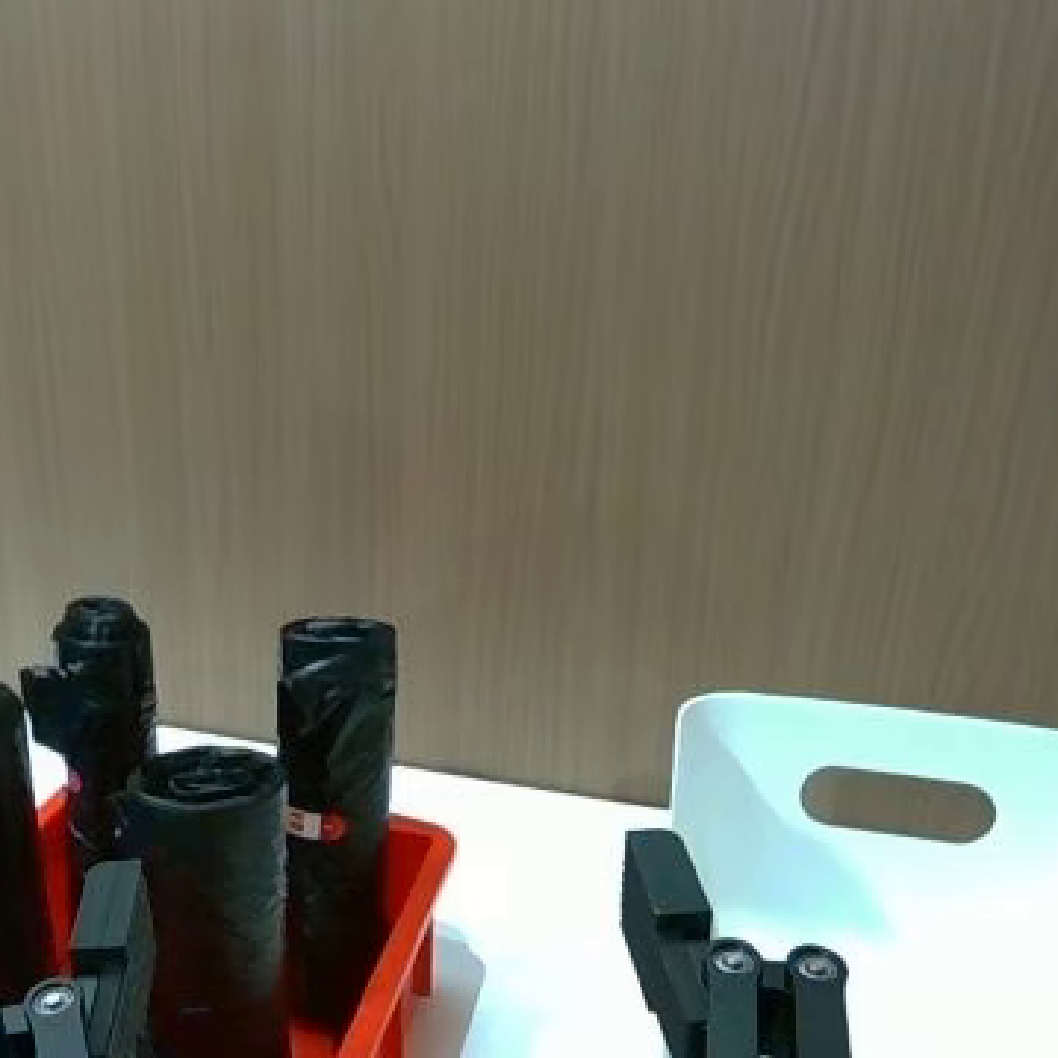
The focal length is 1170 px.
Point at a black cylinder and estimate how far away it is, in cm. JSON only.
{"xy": [337, 661], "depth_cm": 42.6}
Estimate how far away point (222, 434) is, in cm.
63.5
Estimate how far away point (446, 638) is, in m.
0.633
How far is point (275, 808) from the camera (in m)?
0.342
